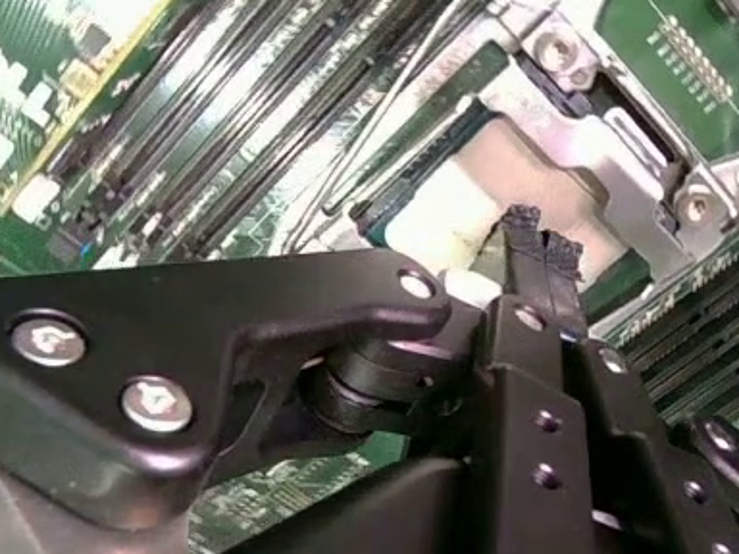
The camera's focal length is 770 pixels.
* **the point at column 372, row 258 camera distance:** 5 inches
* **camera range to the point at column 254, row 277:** 4 inches
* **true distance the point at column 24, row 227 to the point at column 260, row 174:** 2 inches
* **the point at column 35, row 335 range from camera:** 3 inches
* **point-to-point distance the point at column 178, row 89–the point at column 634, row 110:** 4 inches
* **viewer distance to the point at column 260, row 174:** 7 inches
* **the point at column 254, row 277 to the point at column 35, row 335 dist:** 1 inch
